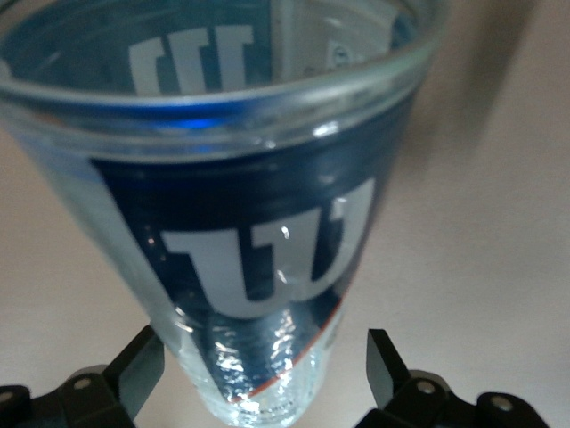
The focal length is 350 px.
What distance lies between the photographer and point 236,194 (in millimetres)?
136

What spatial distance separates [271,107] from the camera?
125 mm

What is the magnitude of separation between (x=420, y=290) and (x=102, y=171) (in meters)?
0.185

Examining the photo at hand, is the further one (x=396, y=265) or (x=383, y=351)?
(x=396, y=265)

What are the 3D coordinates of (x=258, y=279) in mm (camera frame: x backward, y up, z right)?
(-158, -28, -13)

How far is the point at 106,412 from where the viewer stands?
0.085 meters

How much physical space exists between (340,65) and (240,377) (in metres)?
0.149

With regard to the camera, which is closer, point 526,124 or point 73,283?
point 526,124

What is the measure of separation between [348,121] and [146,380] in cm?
12.5

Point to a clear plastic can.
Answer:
(241,224)

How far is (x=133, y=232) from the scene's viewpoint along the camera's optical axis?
0.473ft

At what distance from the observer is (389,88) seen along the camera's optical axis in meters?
0.118

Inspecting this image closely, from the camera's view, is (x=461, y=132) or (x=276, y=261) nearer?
(x=461, y=132)

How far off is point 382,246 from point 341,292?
3.9 centimetres

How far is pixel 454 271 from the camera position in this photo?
0.198 m

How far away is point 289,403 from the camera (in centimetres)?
19.2

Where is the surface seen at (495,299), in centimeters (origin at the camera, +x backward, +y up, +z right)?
(-22.6, -5.4, 13.7)

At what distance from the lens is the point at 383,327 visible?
25.8 centimetres
